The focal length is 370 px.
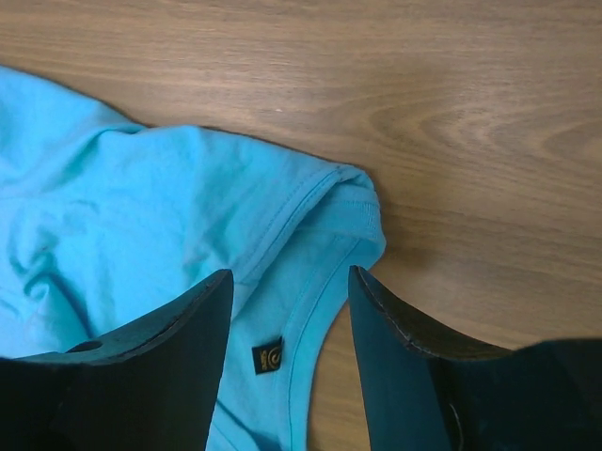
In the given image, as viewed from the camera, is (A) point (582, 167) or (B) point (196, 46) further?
(B) point (196, 46)

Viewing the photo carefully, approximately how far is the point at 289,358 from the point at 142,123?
154mm

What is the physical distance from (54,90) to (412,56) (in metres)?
0.192

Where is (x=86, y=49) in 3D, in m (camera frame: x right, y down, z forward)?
(-0.117, -0.097, 0.199)

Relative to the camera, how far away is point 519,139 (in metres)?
0.155

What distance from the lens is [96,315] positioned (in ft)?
0.796

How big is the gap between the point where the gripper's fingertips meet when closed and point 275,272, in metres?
0.053

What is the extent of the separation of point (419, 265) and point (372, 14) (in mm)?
116

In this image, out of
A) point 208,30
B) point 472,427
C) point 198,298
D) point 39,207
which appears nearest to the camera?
point 472,427

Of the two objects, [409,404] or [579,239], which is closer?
[409,404]

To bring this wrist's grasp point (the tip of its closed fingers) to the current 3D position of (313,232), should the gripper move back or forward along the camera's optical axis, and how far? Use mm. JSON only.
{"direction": "forward", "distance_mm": 38}

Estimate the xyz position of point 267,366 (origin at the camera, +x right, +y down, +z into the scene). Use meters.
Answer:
(-0.020, 0.078, 0.208)

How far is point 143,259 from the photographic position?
223 mm

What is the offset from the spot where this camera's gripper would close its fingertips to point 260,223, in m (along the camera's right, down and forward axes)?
(-0.016, -0.022, 0.031)

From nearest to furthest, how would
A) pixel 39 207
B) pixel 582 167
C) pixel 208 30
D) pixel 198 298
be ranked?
pixel 198 298 → pixel 582 167 → pixel 208 30 → pixel 39 207

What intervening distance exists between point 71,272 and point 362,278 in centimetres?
20.7

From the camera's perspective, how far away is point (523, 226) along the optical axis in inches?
6.47

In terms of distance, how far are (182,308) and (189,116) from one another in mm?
125

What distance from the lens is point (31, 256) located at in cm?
23.6

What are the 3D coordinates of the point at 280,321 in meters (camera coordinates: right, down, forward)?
(-0.012, 0.053, 0.210)

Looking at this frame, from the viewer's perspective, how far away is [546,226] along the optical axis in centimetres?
16.2

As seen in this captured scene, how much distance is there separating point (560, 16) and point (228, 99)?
0.143m

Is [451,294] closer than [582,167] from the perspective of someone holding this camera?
No

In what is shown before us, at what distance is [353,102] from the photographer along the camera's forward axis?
0.555 ft

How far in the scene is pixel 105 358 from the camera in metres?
0.062

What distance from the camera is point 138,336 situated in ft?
0.264

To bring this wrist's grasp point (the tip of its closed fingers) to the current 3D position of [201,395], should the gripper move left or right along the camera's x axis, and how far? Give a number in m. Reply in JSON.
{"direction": "left", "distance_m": 0.024}
